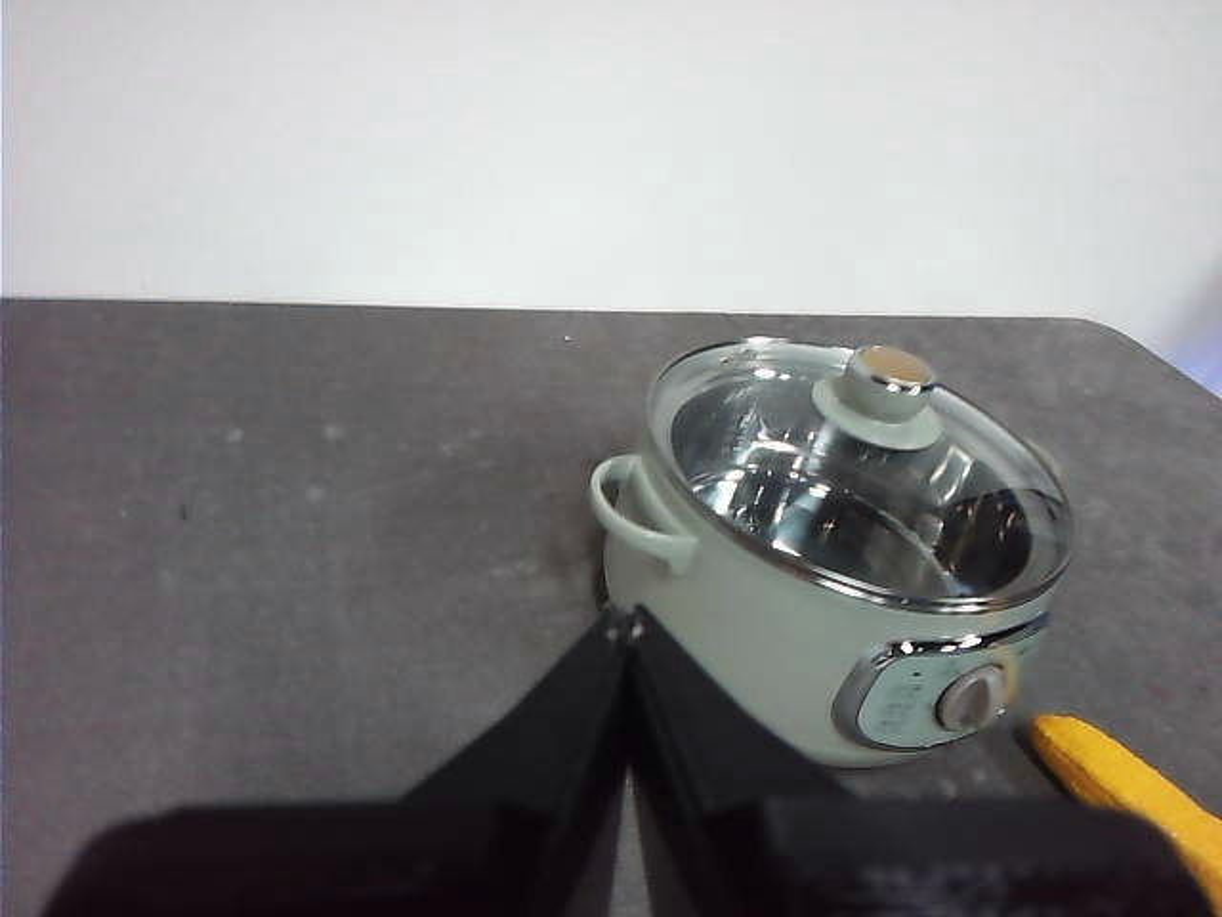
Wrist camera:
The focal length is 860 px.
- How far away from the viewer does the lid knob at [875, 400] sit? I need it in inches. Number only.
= 17.3
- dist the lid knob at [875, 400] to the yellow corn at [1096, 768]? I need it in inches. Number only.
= 9.4
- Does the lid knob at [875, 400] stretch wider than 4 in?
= No
